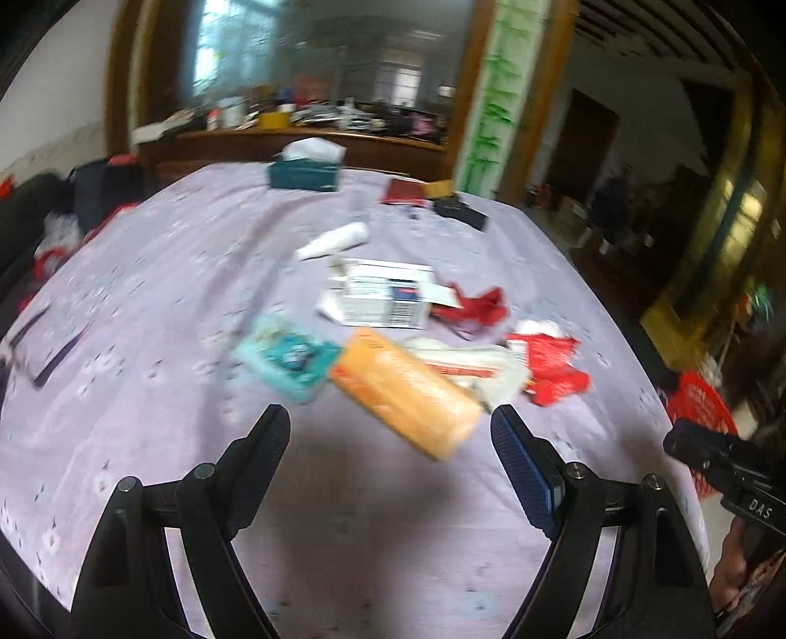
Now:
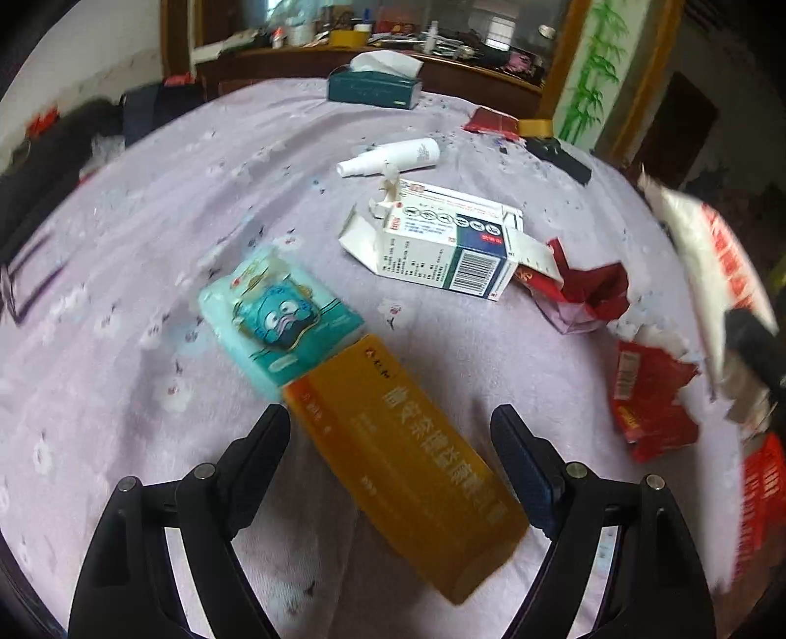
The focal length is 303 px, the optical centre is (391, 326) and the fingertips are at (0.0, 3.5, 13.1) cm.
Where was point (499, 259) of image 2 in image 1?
[418, 302]
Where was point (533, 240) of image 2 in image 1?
[438, 286]
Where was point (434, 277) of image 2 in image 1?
[379, 321]
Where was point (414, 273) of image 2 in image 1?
[366, 320]
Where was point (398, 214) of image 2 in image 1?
[349, 284]
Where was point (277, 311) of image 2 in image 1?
[294, 351]
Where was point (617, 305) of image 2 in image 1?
[502, 313]
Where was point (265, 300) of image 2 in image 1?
[284, 345]
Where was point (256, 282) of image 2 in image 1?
[275, 336]
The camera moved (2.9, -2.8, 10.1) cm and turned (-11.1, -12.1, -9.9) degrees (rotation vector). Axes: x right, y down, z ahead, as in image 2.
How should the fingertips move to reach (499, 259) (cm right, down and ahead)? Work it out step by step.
Match in image 1: (418, 302)
Lens distortion: small
Without the rotation = (418, 302) rotated by (11.1, 12.1, 9.9) degrees = (496, 250)
Shift in y = 250 - 259 = -9 px, too small to triangulate
Estimated depth: about 15.4 cm
Right of the camera: about 5.9 cm
Down from the camera: about -3.7 cm
From the fingertips = (right, down, depth) - fingertips = (5.9, -3.7, 15.4) - (0.0, 3.5, 13.1) = (5.9, -7.2, 2.3) cm
Is that point where the fingertips would close? no
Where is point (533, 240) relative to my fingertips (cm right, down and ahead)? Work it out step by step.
Match in image 1: (438, 286)
Lens distortion: too large to triangulate
Estimated depth: about 17.3 cm
Right of the camera: about 9.1 cm
Down from the camera: about -5.6 cm
From the fingertips = (right, down, depth) - fingertips = (9.1, -5.6, 17.3) - (0.0, 3.5, 13.1) = (9.1, -9.1, 4.2) cm
Is that point where the fingertips would close? no
